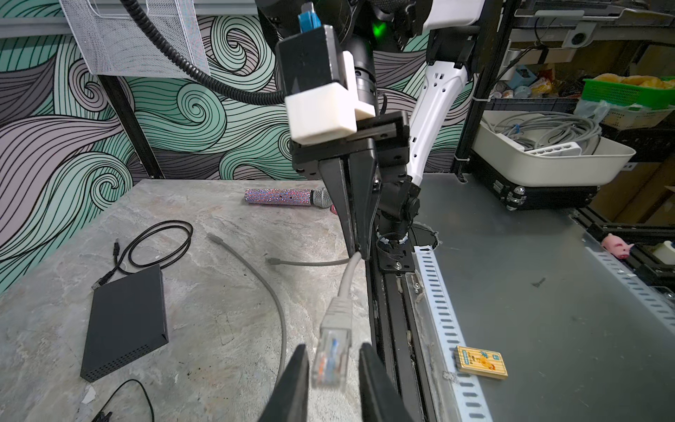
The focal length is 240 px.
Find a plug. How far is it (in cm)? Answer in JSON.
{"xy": [331, 359], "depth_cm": 8.2}
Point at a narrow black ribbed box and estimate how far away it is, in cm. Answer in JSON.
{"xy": [127, 317], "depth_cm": 38.7}
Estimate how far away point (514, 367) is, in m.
0.342
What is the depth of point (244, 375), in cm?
34.3
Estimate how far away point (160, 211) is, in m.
0.644
